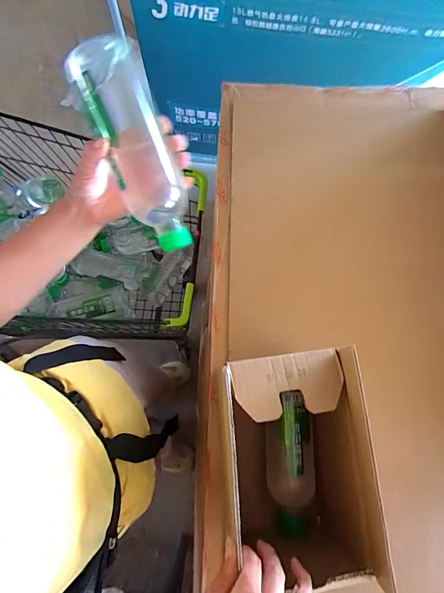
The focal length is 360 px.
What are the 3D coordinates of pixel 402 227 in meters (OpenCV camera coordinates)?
(0.319, -0.121, 0.631)

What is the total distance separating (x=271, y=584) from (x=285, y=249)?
0.531 m

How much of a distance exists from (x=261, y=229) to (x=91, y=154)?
1.297ft

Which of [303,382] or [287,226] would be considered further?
[287,226]

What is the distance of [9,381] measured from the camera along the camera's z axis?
302 millimetres

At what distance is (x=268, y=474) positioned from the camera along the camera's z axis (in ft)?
1.608

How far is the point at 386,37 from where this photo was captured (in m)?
0.829

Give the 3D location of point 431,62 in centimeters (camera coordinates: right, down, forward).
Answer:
(51.1, -56.8, 87.1)

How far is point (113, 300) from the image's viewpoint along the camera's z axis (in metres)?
0.796

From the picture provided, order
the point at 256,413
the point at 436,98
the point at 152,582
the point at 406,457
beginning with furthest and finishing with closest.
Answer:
the point at 152,582 > the point at 436,98 > the point at 406,457 > the point at 256,413

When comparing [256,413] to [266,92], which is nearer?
[256,413]

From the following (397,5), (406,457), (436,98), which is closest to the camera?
(406,457)

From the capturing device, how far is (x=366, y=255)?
672 mm

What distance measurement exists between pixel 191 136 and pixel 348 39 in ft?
1.925

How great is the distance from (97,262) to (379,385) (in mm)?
652

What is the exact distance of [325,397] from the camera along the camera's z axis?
37.5 cm

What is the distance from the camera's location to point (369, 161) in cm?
61.6

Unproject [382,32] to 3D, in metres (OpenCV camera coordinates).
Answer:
(0.367, -0.605, 0.820)

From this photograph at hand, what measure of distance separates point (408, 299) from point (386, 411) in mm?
207

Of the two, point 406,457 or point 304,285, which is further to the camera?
point 304,285

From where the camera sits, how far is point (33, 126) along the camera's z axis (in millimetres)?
671

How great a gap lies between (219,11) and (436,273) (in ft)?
2.473

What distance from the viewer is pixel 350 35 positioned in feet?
2.740
